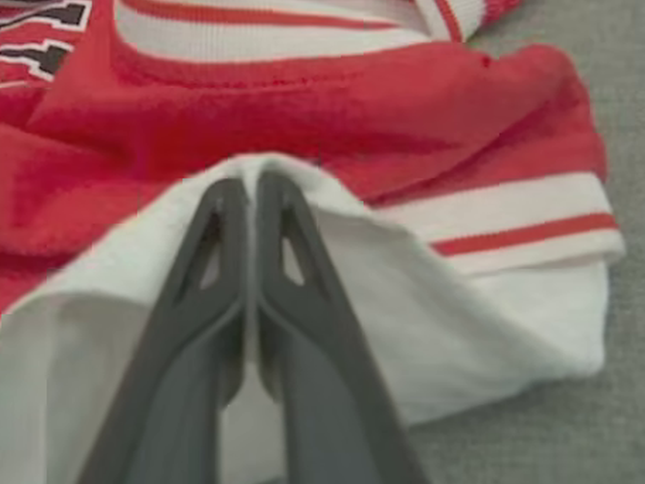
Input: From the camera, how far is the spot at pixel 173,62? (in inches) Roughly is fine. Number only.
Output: 5
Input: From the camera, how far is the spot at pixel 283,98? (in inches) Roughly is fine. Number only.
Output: 5
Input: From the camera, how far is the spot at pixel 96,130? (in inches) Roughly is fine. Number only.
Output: 6
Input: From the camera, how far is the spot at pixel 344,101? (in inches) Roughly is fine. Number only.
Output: 5
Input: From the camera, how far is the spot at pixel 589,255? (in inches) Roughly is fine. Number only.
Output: 5
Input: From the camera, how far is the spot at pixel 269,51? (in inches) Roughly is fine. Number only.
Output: 5
